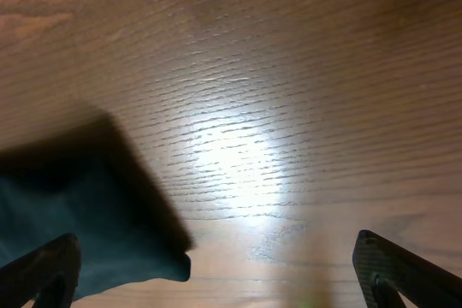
The lateral shift required before the jaws line up with the black fabric at (10,210) is 5.3 inches to the left.
Seen from the camera, the black fabric at (10,210) lies at a depth of 7.1 inches.
